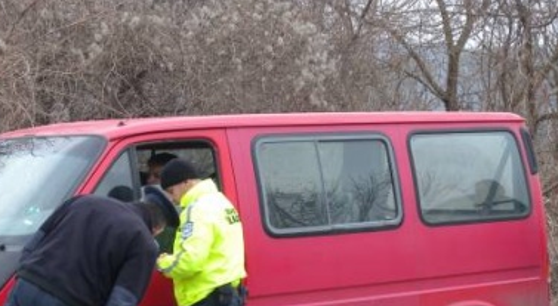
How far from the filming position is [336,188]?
22.3 ft

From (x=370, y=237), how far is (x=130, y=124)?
1.64m

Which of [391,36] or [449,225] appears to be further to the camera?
[391,36]

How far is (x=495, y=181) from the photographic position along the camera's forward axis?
24.8 ft

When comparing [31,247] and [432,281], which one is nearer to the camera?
[31,247]

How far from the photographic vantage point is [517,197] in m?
7.61

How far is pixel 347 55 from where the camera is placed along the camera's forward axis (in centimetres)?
1345

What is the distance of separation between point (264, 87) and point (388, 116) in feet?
14.2

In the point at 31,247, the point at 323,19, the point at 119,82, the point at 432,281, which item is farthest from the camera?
the point at 323,19

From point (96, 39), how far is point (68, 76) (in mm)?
440

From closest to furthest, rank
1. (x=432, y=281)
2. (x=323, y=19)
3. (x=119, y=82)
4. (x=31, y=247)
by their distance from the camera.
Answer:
1. (x=31, y=247)
2. (x=432, y=281)
3. (x=119, y=82)
4. (x=323, y=19)

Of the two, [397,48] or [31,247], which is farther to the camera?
[397,48]

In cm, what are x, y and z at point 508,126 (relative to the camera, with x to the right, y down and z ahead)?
(157, -18, 773)

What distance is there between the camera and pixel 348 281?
666 cm

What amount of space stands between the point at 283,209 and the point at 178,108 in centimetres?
485

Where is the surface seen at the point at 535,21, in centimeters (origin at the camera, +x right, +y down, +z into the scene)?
(324, -167, 1433)

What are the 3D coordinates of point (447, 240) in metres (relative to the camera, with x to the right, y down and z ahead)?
(1.07, 0.55, 7.14)

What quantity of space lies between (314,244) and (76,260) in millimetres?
1766

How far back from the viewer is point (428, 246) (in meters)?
7.05

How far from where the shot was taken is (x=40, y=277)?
519 cm

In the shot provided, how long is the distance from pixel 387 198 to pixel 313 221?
61 centimetres

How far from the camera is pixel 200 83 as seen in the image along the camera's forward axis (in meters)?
11.1

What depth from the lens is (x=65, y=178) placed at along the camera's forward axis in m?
5.98
